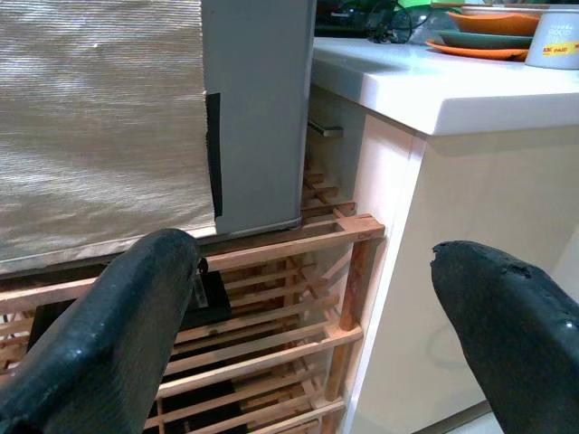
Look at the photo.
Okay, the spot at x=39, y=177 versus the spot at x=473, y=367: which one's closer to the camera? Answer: the spot at x=473, y=367
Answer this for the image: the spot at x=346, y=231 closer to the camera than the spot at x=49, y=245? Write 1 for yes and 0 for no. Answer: 0
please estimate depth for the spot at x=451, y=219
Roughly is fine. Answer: approx. 45 centimetres
